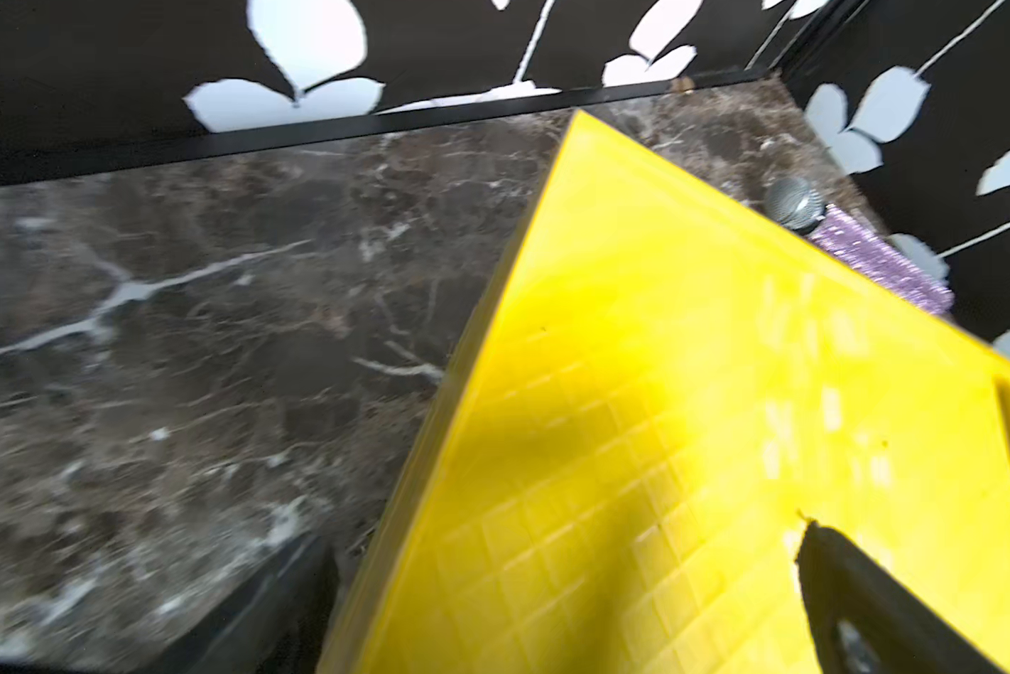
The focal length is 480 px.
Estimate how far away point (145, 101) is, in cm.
33.1
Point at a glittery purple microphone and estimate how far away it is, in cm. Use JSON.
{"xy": [797, 207], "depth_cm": 51.0}
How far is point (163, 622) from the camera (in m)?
0.233
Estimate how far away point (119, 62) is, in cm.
30.4
